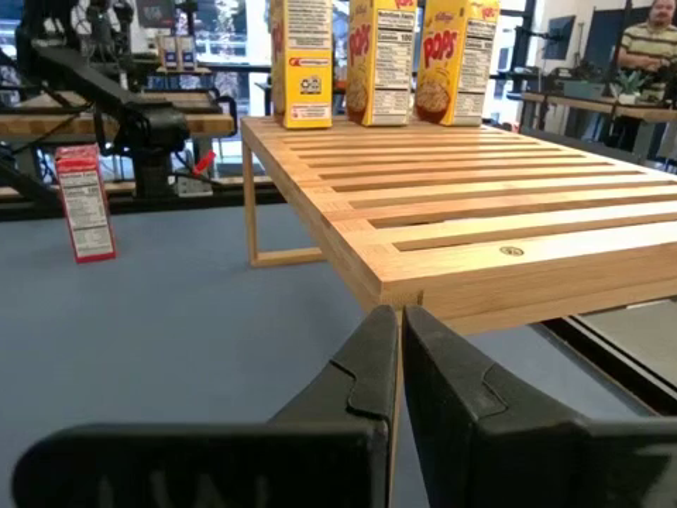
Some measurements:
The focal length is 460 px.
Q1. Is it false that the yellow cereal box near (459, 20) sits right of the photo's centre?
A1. no

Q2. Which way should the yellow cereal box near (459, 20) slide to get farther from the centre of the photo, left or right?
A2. right

